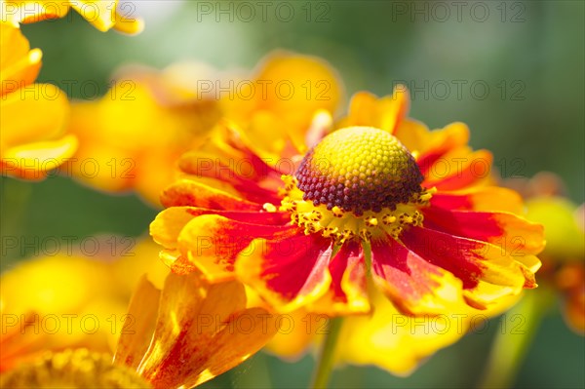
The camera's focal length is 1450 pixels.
Q: How far does the orange petal at (471, 264) sit from the sneezeweed flower at (352, 216)?
A: 0.7in
Q: Longest side of the red and yellow petal at (187, 213) — how long?
A: 0.7in
Q: Next: overall length of the sneezeweed flower at (352, 216).
A: 2.0in
